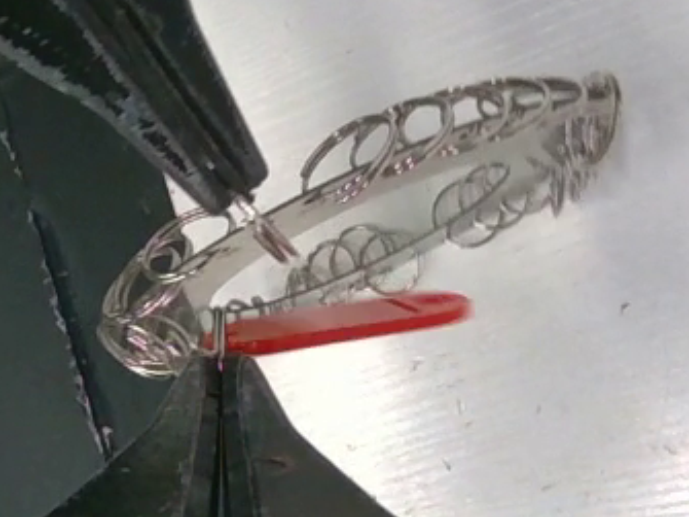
Operator: the camera and the surface at (79,456) less than 21cm apart?
Robot: Nope
Operator: The surface at (624,231) and the surface at (9,400): which of them is farther from the lens?
Robot: surface at (9,400)
Operator: Checking: how far is the surface at (138,408) from my camera right now? [centimeters]
Robot: 34.4
Operator: How far is the surface at (58,56) from where the picture was taken? [centimeters]
Robot: 12.7
